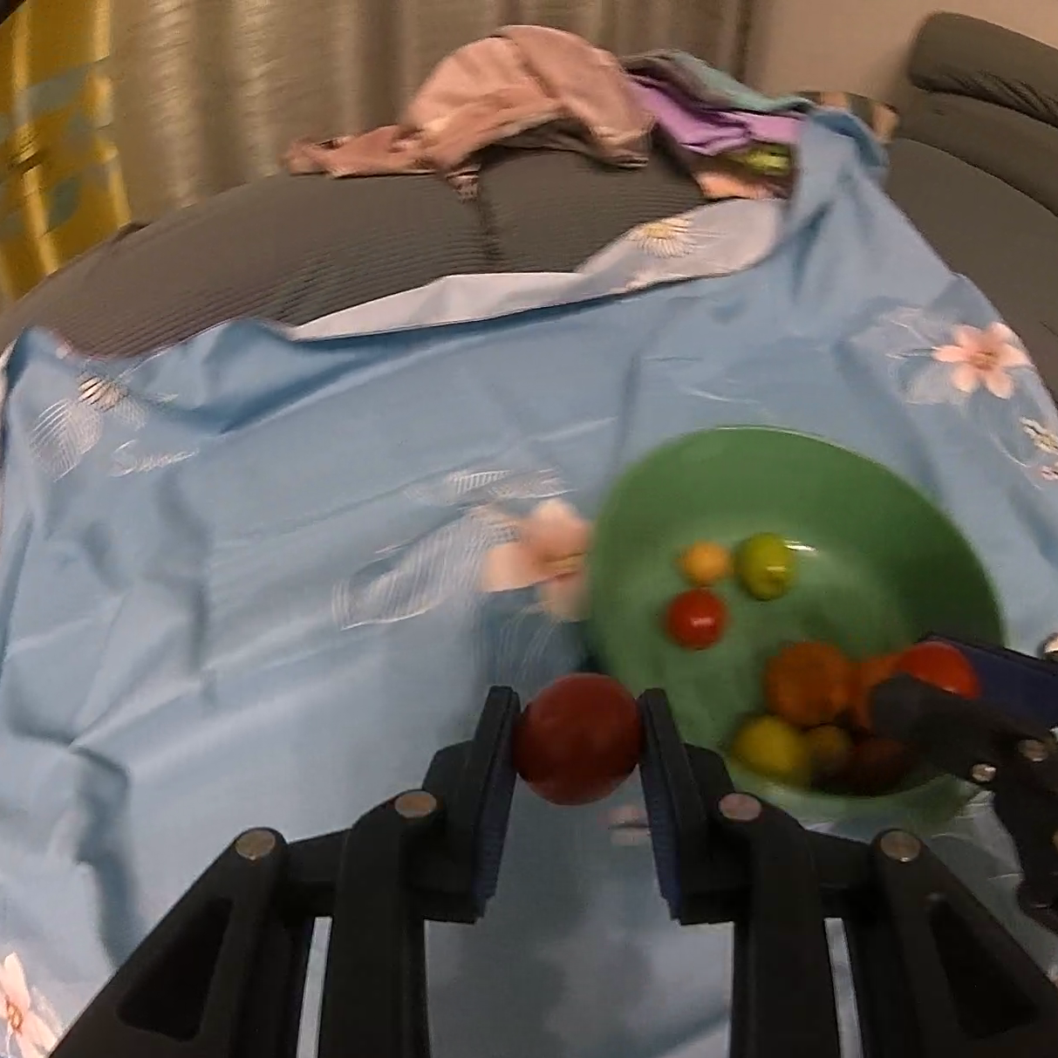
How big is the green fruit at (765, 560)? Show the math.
True size ≈ 3.7 cm
Opposite edges: (765, 533), (765, 600)
Size in the image = 600 − 533 = 67 px
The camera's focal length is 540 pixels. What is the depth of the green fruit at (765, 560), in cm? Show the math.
Depth = focal length × true size ÷ size in the image = 540 × 3.7 ÷ 67 = 29.8 cm
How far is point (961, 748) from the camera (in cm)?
9.4
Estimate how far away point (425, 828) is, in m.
0.07
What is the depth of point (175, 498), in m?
0.32
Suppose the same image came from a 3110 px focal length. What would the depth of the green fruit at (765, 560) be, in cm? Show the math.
Depth = focal length × true size ÷ size in the image = 3110 × 3.7 ÷ 67 = 171.7 cm
